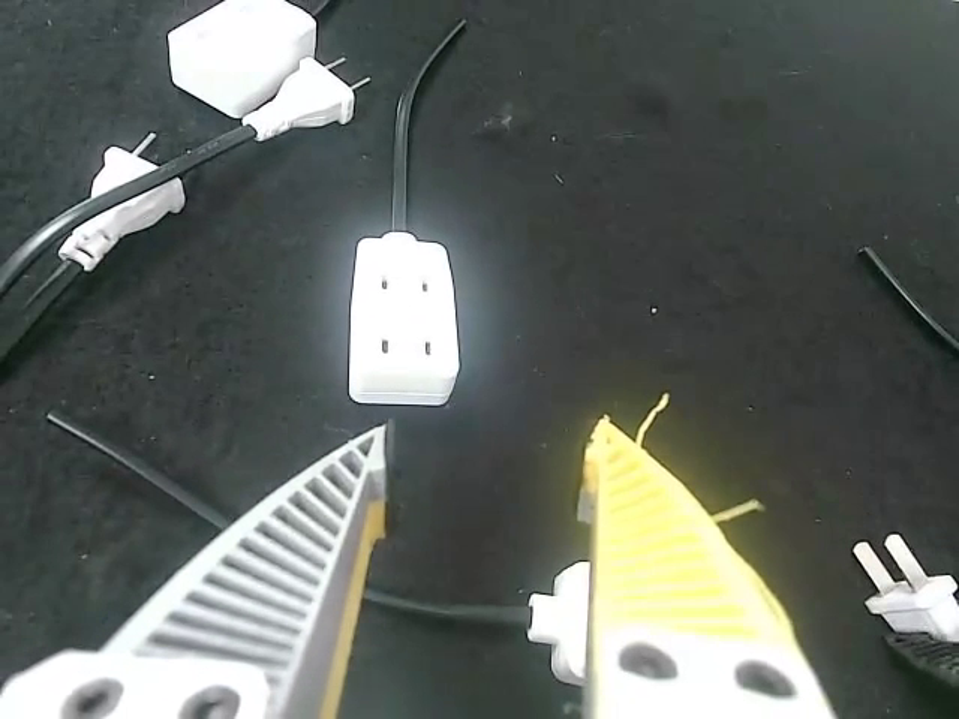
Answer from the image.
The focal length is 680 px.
> In the real world, how wide is the white two-socket outlet at (405, 340)?
3 centimetres
> How far does the camera sit from the white two-prong plug at (917, 605)?
19 centimetres
> Depth check: which is nearer the camera, the black cloth or the white two-socket outlet at (405, 340)?
The white two-socket outlet
